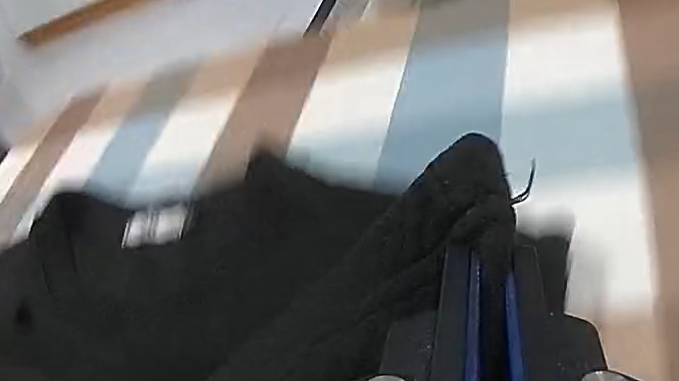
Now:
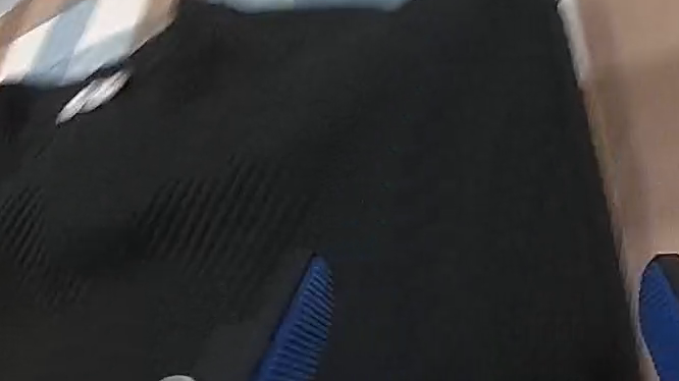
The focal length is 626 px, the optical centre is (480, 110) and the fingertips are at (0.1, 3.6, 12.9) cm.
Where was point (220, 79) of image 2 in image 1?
[289, 245]
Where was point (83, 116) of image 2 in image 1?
[147, 248]
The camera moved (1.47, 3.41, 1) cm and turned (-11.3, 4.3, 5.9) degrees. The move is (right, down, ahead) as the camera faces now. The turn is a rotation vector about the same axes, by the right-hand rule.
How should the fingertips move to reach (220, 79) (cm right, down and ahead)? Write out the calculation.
In image 1: (289, 245)
Lens distortion: too large to triangulate
Depth: about 26.3 cm
Right of the camera: about -11.6 cm
Down from the camera: about -1.4 cm
Offset = (right, down, depth) - fingertips = (-11.6, -1.4, 26.3) - (0.1, 3.6, 12.9) = (-11.7, -5.0, 13.4) cm
Between the fingers? no
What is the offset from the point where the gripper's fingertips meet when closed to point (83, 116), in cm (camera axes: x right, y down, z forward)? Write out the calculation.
In image 1: (147, 248)
Lens distortion: too large to triangulate
Depth: about 28.4 cm
Right of the camera: about -21.1 cm
Down from the camera: about 0.3 cm
Offset = (right, down, depth) - fingertips = (-21.1, 0.3, 28.4) - (0.1, 3.6, 12.9) = (-21.2, -3.3, 15.5) cm
Between the fingers? no
